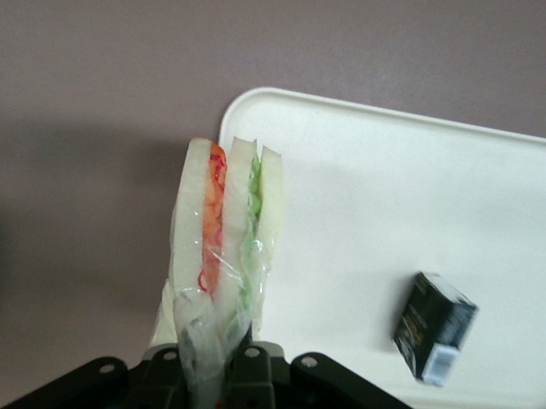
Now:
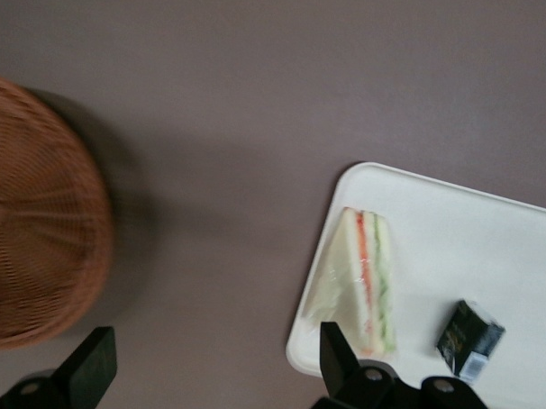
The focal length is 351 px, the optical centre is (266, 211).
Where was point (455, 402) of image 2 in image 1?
on the gripper
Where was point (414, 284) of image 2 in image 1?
[354, 258]
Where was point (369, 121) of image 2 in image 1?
[256, 28]
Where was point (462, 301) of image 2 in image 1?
[420, 274]
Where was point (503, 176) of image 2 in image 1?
[455, 93]
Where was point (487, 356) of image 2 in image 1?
[457, 346]
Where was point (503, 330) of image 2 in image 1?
[475, 308]
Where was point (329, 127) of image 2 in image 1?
[199, 43]
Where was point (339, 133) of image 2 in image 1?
[215, 51]
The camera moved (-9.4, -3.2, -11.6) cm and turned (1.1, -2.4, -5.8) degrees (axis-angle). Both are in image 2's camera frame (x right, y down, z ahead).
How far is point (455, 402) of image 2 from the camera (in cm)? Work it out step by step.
Match in image 1: it moves with the camera, so can't triangulate
Estimated depth ≈ 9.1 cm
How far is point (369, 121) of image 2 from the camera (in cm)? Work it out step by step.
Match in image 1: (256, 28)
Lens distortion: small
Without the rotation = (256, 28) rotated by (-1.1, 2.4, 5.8) degrees = (289, 37)
Shift in y = 37 - 121 = -84 px
Pixels from centre = 37 - 211 = -174 px
Depth = (focal length × move down - pixels from centre × move ahead) / shift = (351 × (-3.2) - (-174) × (-11.6)) / (-84) = (-1123.2 - 2018.4) / (-84) = -3141.6 / (-84) = 37.4 cm
